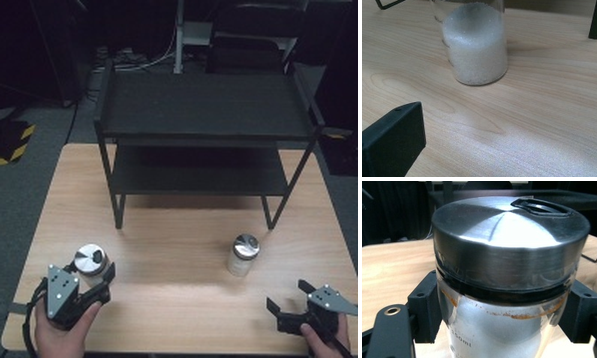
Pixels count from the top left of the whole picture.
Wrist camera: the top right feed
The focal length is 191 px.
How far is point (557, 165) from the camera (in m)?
0.157
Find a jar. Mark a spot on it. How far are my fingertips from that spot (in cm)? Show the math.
Where the fingertips would meet: at (513, 109), depth ≈ 11.2 cm
Jar: at (475, 41), depth ≈ 19.7 cm
Ahead = object depth - fingertip depth = 19.7 - 11.2 = 8.5 cm
Right of the fingertips ≈ -3.2 cm
Down from the fingertips ≈ -6.3 cm
Total distance = √(ahead² + right² + down²) = √(8.5² + (-3.2)² + (-6.3)²) = 11.1 cm
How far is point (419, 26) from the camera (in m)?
0.378
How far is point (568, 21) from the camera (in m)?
0.334
